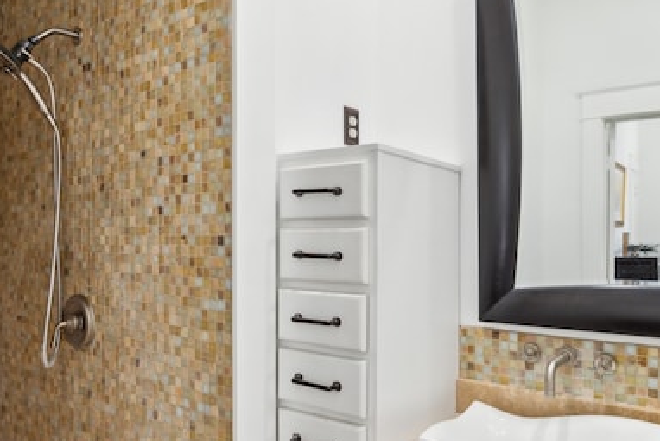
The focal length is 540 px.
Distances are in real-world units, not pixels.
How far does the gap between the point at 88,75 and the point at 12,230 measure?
70 cm

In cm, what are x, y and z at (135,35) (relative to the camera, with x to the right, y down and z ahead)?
(-53, -51, 160)

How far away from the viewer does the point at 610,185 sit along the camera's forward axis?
134cm

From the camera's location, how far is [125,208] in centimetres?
163

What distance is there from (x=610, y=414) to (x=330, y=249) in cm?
82

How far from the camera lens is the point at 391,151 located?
1.29m

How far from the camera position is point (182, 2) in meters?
1.47

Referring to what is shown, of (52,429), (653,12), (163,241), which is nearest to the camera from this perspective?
(653,12)

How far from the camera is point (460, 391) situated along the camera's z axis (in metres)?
1.52

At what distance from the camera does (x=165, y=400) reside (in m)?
1.50

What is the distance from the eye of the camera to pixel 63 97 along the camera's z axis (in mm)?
1858

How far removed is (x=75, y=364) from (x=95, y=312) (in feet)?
0.69

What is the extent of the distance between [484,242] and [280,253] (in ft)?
1.87

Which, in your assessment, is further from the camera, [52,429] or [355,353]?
[52,429]

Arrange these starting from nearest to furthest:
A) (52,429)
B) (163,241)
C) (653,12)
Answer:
(653,12), (163,241), (52,429)

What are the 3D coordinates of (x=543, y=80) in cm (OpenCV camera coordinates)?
(58, -38, 142)

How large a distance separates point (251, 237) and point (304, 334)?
0.89 ft

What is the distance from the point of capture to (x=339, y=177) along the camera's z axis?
1.29 m

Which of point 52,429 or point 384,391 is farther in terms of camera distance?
point 52,429

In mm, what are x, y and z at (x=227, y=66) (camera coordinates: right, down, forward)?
(-239, -368, 1355)

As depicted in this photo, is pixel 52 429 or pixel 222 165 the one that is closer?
pixel 222 165

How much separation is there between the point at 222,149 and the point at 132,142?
387 millimetres

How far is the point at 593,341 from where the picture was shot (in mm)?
1314
